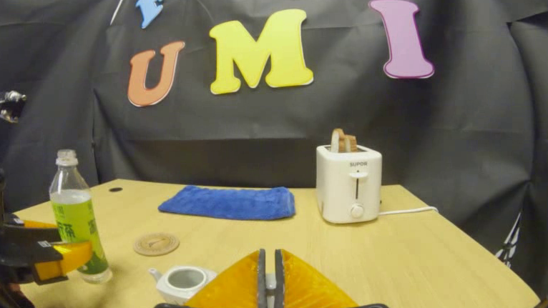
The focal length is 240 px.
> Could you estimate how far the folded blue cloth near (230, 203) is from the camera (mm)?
569
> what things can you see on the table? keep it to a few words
bottle, blue cloth, toaster, round lid or coaster, small white teapot
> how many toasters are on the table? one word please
one
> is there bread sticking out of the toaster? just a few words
yes, there is
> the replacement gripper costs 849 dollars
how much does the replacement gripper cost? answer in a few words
849 dollars
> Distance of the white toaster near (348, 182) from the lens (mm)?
430
